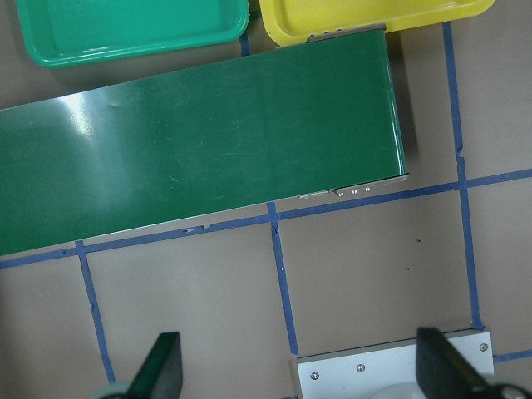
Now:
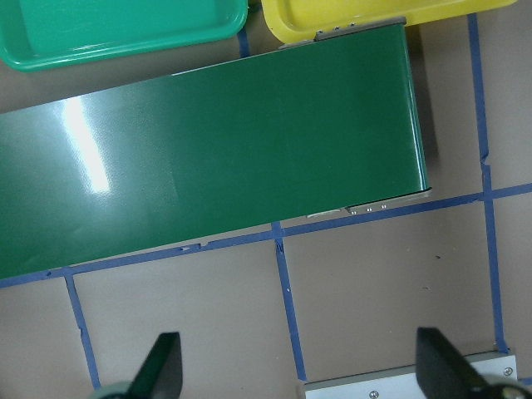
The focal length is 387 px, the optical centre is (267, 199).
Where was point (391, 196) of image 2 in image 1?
[373, 179]
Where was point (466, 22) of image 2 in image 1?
[441, 30]
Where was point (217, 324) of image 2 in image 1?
[217, 301]
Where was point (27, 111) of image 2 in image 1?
[54, 101]
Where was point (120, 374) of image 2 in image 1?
[126, 347]
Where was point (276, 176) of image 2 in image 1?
[272, 161]
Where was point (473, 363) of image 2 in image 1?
[452, 340]
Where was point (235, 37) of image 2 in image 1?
[237, 41]
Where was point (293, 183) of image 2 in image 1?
[286, 167]
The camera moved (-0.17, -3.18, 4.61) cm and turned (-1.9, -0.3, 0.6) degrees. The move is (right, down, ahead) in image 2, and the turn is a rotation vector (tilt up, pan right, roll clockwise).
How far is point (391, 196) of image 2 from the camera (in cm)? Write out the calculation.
In image 1: (373, 179)
Lens distortion: small
Without the rotation = (373, 179) rotated by (1.9, 0.3, -0.6) degrees = (375, 165)
Shift in y = 165 - 196 = -31 px
Pixels from centre = 165 - 199 = -34 px
Depth = (focal length × move down - pixels from centre × move ahead) / shift = (387 × (-3.18) - (-34) × 4.61) / (-31) = (-1230.66 - (-156.74)) / (-31) = -1073.92 / (-31) = 34.6 cm
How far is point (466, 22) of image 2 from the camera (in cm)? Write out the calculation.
In image 1: (441, 30)
Lens distortion: small
Without the rotation = (441, 30) rotated by (1.9, 0.3, -0.6) degrees = (444, 12)
Shift in x = 444 - 466 = -22 px
Pixels from centre = 444 - 267 = 177 px
Depth = (focal length × move right - pixels from centre × move ahead) / shift = (387 × (-0.17) - 177 × 4.61) / (-22) = (-65.79 - 815.97) / (-22) = -881.76 / (-22) = 40.1 cm
